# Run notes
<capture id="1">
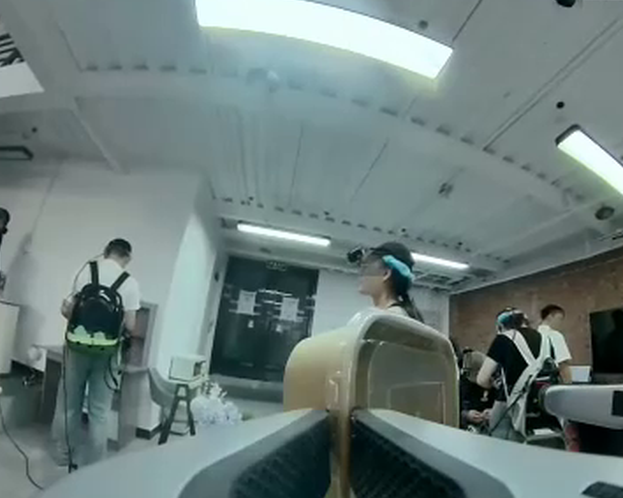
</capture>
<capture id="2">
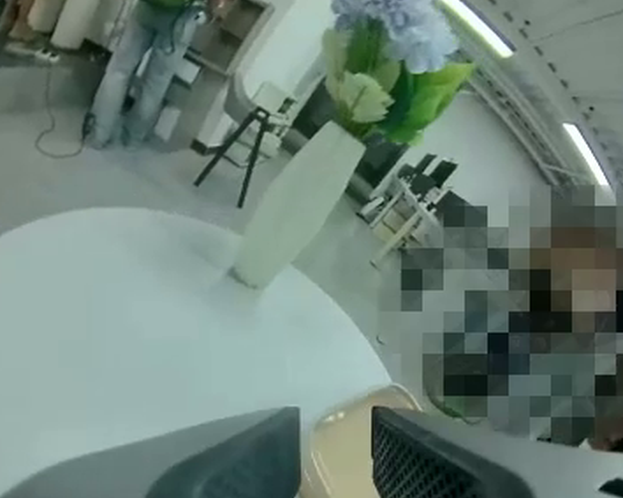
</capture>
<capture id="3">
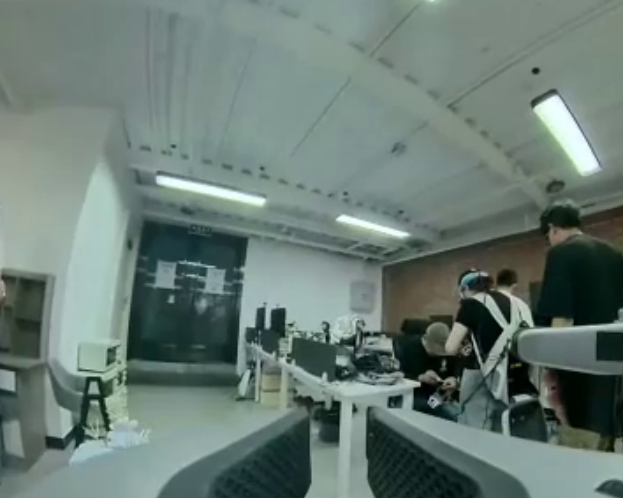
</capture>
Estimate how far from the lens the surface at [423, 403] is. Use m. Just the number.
1.80
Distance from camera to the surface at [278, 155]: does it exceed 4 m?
No
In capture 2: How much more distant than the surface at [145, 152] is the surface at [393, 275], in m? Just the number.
1.20
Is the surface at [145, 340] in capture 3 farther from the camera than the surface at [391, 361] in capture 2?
Yes
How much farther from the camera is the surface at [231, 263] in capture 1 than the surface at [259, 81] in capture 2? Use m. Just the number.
3.20
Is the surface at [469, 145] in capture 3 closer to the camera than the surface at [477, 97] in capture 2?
Yes
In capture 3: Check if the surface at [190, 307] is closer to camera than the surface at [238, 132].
No
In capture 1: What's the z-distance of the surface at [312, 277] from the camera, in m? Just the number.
5.84
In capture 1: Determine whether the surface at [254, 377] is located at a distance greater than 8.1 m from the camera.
No
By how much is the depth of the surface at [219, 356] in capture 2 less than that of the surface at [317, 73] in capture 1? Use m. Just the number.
1.59
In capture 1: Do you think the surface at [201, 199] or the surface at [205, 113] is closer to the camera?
surface at [205, 113]
